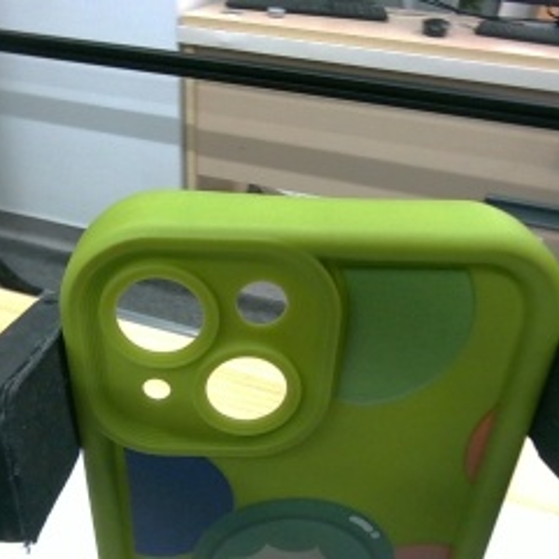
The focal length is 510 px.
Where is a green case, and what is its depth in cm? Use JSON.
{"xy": [308, 436], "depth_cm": 8.4}
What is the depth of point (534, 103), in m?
0.82
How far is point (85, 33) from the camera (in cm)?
128.5
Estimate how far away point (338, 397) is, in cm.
8.1
